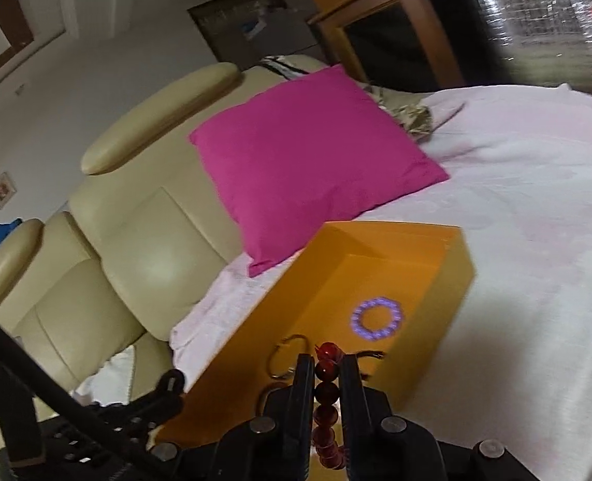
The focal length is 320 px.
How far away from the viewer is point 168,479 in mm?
53

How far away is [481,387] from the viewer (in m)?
0.200

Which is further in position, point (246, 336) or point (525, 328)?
point (246, 336)

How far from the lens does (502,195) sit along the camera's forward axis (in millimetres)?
383

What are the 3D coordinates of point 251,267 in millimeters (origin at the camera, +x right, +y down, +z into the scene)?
(-80, 49, 576)

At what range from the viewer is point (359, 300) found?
14.08 inches

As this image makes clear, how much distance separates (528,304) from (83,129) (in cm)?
448.6

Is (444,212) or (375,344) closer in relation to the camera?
(375,344)

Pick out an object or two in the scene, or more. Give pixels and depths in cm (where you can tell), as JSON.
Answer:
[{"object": "dark red bead bracelet", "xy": [326, 407]}, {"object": "box", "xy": [442, 299], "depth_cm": 24.6}]

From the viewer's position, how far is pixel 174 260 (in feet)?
2.040

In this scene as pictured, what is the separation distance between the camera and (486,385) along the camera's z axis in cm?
19.9

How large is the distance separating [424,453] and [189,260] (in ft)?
2.019

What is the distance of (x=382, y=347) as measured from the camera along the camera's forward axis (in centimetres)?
28.3

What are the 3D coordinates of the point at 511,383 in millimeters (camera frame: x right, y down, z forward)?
(166, 107, 186)

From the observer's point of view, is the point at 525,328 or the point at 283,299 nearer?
the point at 525,328

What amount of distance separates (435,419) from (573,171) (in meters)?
0.424

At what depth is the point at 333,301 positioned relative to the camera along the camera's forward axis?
0.383 metres

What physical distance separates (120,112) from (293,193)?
4040 millimetres
